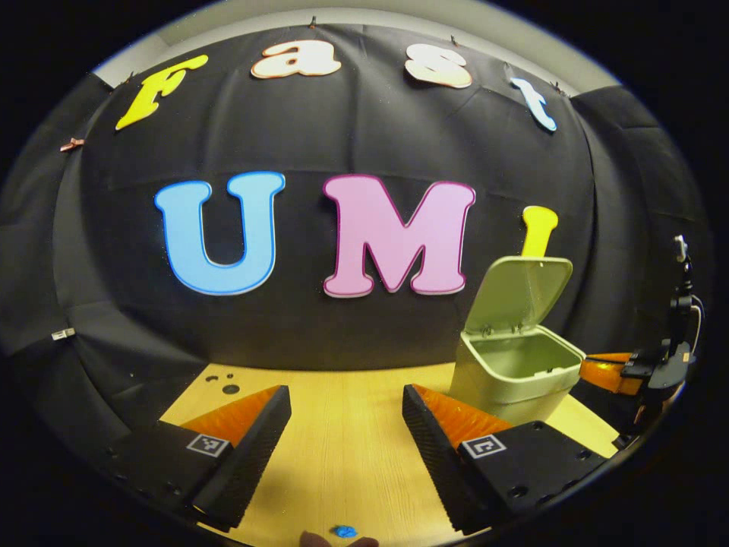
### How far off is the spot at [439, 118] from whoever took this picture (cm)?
~44.9 centimeters.

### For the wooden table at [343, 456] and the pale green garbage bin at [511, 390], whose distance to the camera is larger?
The wooden table.

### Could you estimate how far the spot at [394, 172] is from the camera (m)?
~0.475 meters.

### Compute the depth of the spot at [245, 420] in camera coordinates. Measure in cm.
~8.6 centimeters.

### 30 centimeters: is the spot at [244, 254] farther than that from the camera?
Yes.

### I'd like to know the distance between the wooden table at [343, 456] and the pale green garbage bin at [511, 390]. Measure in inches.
~14.1 inches.

